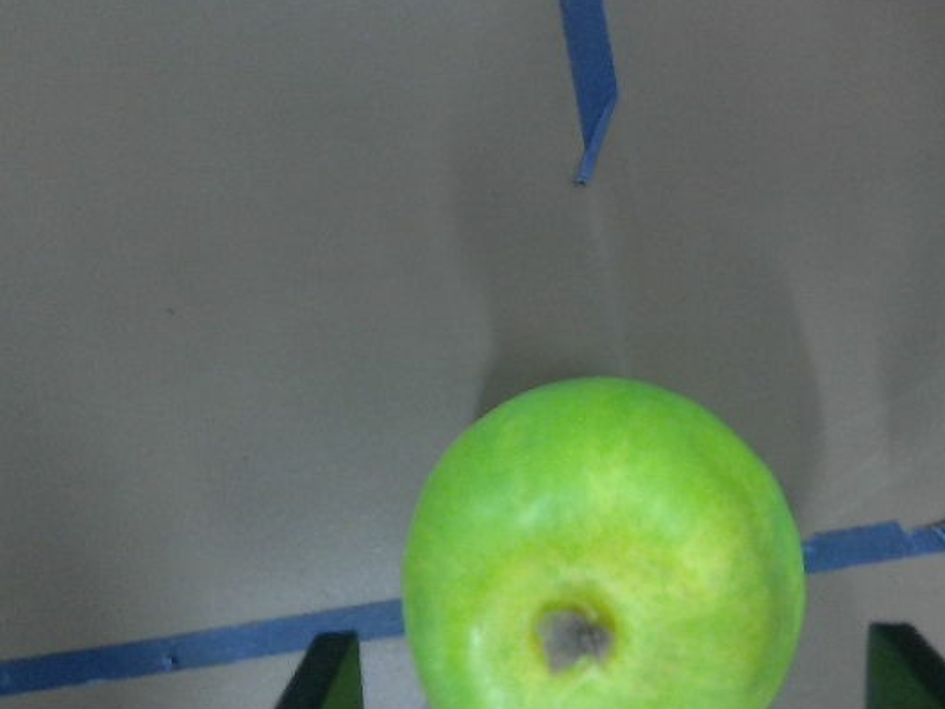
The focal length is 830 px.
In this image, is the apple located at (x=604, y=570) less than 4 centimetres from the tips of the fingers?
yes
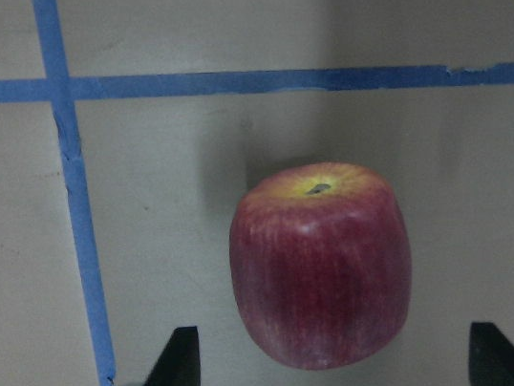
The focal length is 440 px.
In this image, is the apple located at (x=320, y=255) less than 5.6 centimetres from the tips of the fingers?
yes
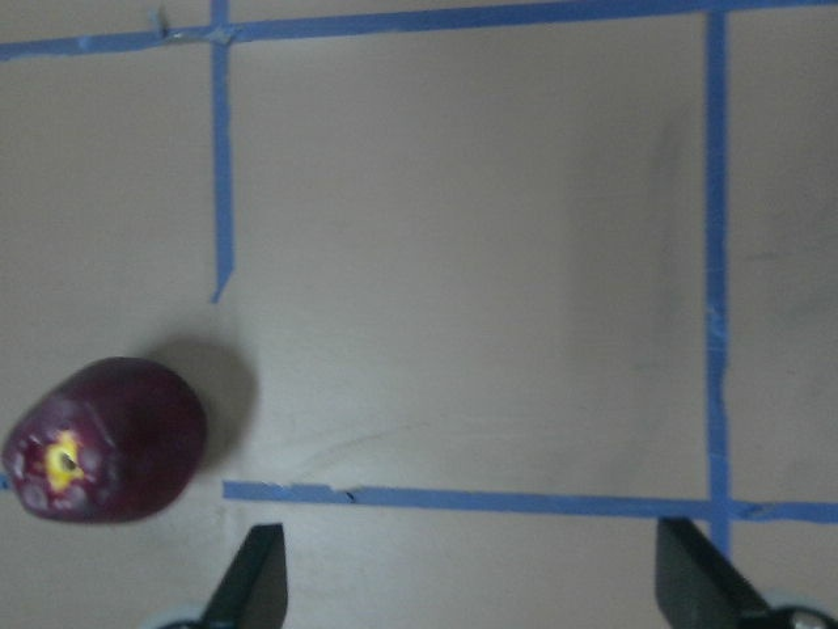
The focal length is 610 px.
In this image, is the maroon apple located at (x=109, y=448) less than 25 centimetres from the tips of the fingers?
yes
